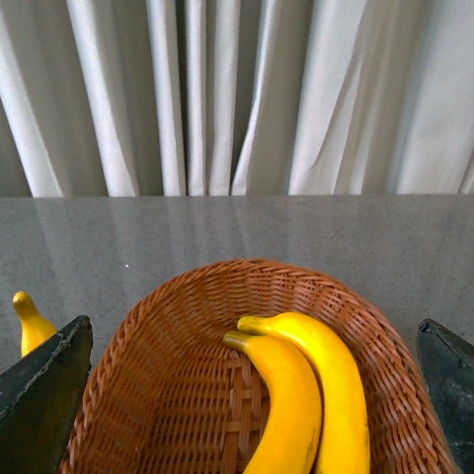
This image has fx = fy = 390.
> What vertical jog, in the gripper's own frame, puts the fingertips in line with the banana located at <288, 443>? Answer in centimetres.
Move 17.4 centimetres down.
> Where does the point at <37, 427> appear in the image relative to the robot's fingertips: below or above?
In the image, the point at <37, 427> is below the robot's fingertips.
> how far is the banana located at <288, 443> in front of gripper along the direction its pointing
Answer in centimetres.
The banana located at <288, 443> is 8.0 centimetres ahead.
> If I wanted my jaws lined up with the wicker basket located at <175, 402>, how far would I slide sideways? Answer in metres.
It's 0.048 metres left.
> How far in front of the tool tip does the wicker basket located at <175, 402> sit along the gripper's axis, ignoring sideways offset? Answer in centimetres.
Roughly 14.4 centimetres ahead of the tips.
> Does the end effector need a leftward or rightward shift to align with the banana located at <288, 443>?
Hmm, right.
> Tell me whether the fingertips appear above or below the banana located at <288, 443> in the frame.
In the frame, the fingertips are above the banana located at <288, 443>.
